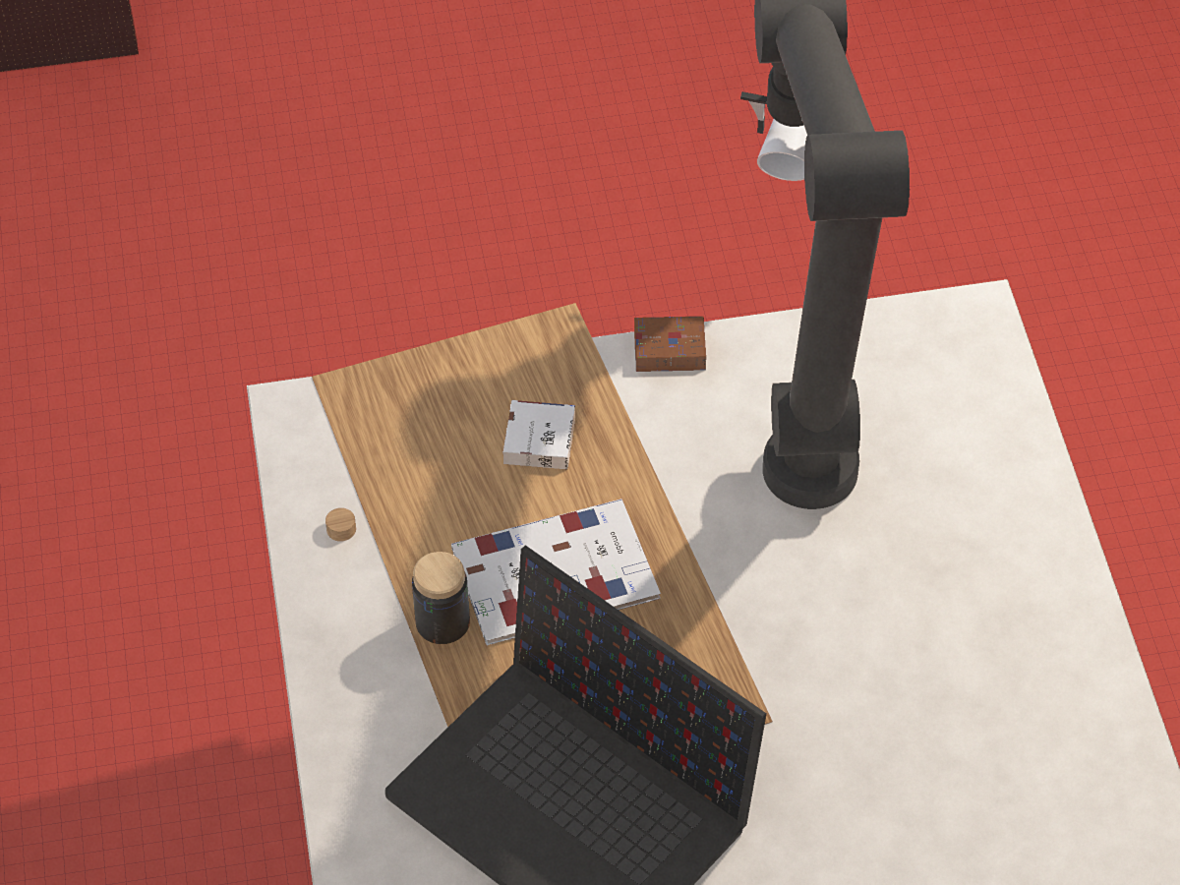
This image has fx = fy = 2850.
Prompt: Determine whether the box @ (x=670, y=343) is narrower than 0.05 metres. Return a boolean.
Response: False

Prompt: the jar broader than 0.16 metres
Return a boolean.
Response: False

